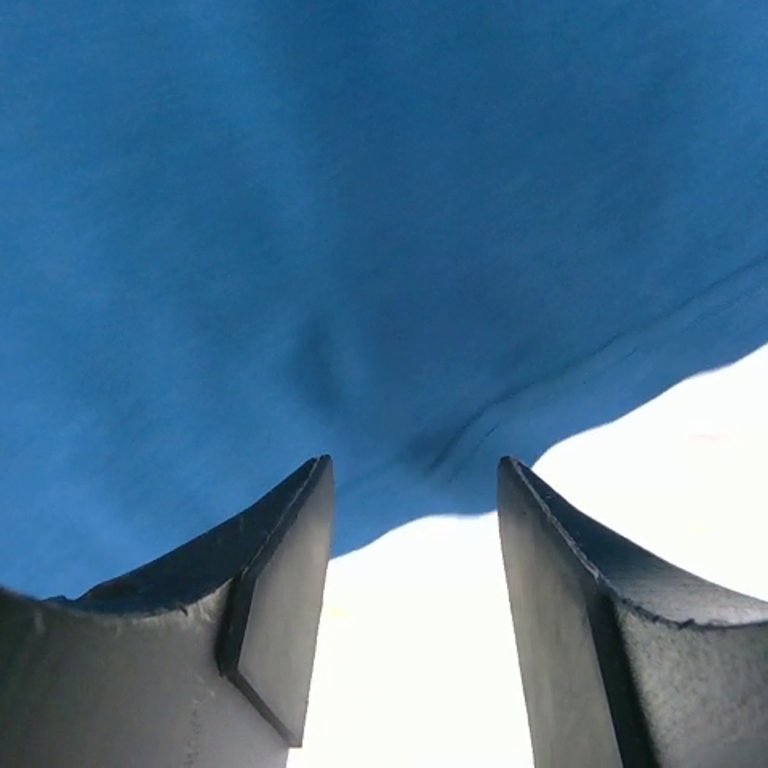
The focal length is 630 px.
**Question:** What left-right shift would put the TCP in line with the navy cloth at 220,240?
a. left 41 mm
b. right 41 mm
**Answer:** a. left 41 mm

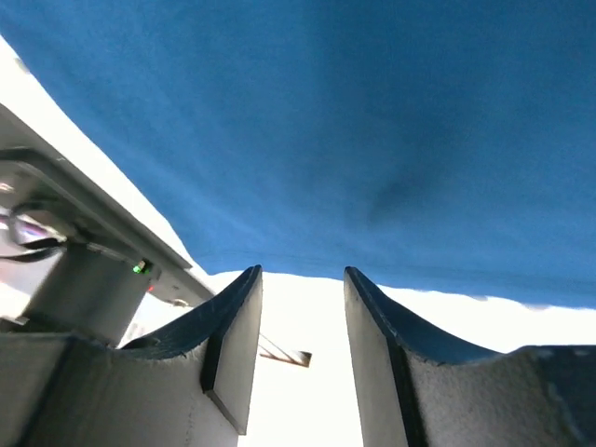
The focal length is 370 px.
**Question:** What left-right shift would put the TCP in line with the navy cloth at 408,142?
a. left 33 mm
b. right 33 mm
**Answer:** b. right 33 mm

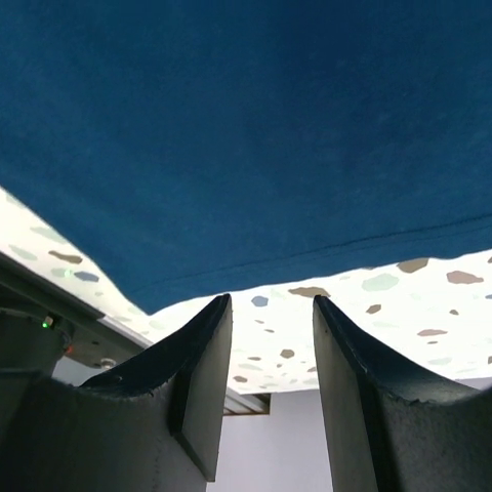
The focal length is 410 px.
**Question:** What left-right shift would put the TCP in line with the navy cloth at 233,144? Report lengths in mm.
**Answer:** Left 15 mm

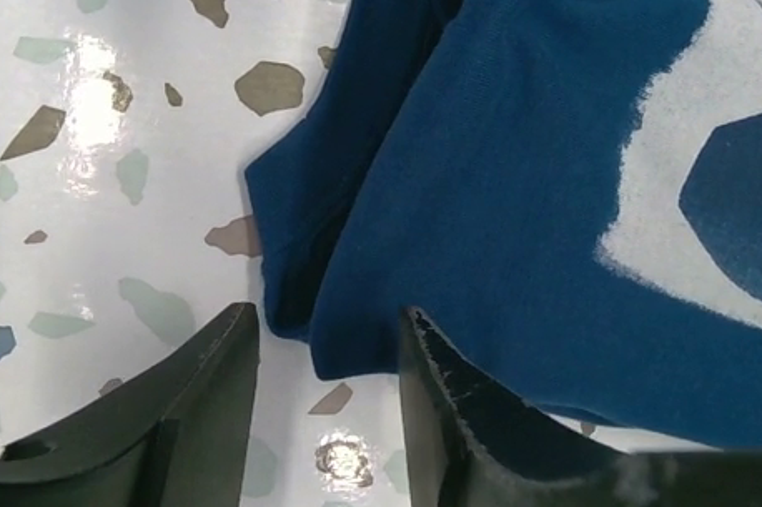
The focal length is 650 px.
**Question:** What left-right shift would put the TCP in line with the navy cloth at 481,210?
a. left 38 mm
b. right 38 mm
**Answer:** b. right 38 mm

